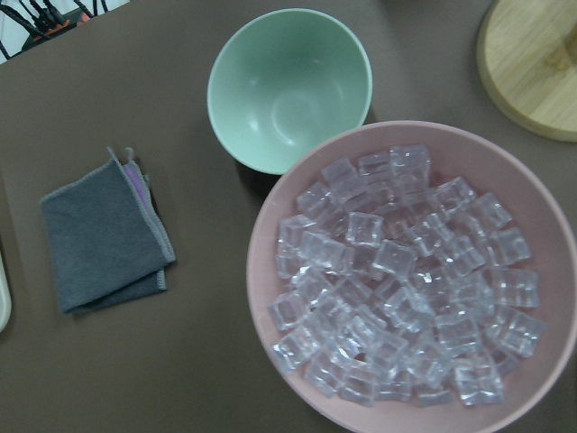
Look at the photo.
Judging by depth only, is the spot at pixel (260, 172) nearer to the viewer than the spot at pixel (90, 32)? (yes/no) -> yes
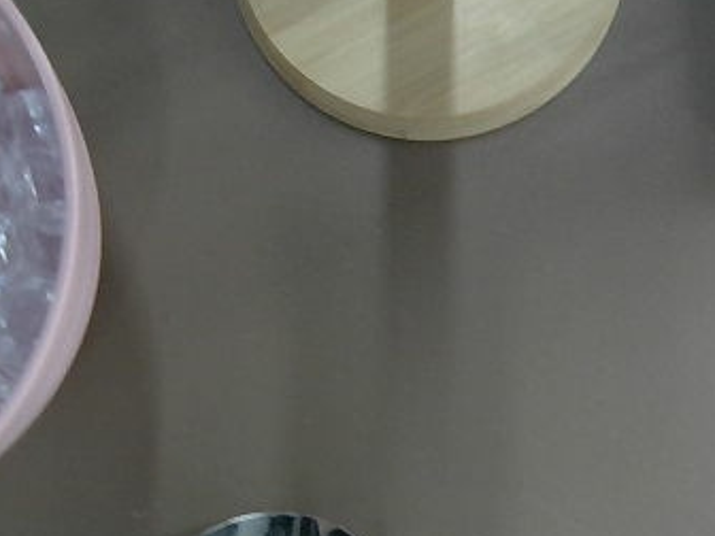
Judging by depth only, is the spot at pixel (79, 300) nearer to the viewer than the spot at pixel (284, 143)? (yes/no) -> yes
